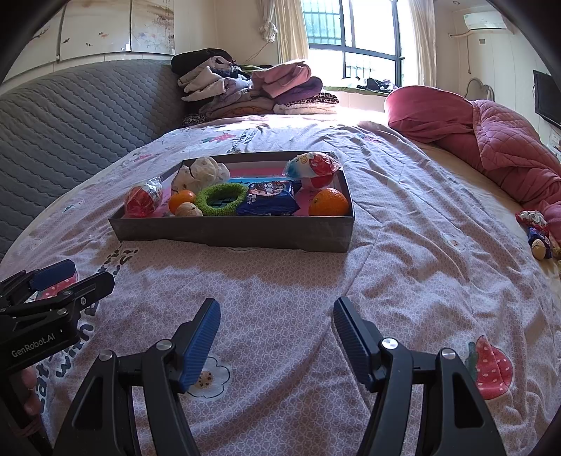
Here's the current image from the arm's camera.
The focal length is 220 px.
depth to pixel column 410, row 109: 57.4 cm
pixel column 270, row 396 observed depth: 10.1 cm
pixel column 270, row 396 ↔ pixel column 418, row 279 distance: 14.9 cm
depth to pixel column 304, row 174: 25.9 cm
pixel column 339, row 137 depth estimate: 53.4 cm
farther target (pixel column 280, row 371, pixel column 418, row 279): Pixel column 418, row 279
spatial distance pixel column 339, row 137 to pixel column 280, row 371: 59.1 cm
